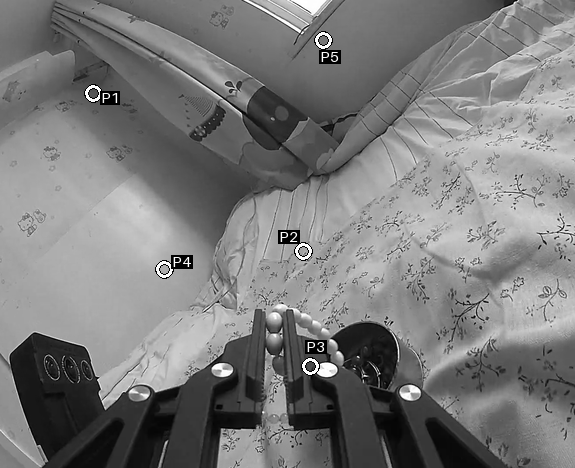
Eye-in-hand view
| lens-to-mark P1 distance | 107.4 cm. |
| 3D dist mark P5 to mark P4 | 105.5 cm. |
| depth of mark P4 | 92.6 cm. |
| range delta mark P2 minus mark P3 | 57.6 cm. |
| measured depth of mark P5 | 80.4 cm. |
